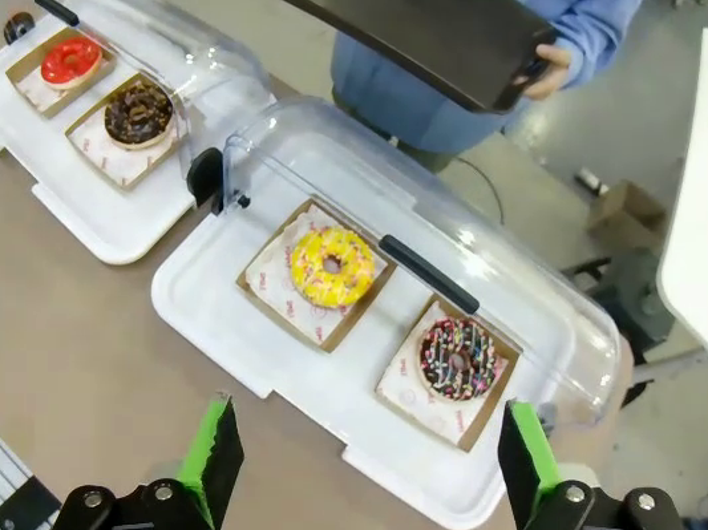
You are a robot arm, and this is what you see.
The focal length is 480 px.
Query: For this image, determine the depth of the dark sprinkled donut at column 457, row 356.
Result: About 0.523 metres
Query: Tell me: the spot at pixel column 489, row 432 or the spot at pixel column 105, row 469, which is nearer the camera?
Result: The spot at pixel column 105, row 469
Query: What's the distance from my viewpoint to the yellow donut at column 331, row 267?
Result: About 0.556 metres
